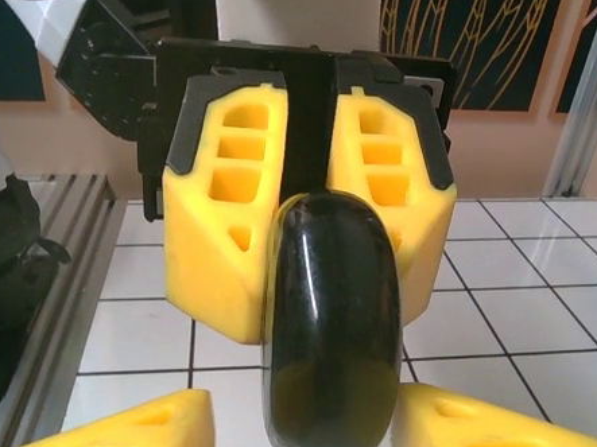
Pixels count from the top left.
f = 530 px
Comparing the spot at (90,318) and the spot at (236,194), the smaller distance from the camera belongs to the spot at (236,194).
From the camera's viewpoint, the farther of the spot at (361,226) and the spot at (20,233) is the spot at (20,233).
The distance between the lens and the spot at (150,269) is 0.591 meters.
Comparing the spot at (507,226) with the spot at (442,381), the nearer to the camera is the spot at (442,381).
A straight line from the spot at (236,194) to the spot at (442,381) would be 0.418 meters long.
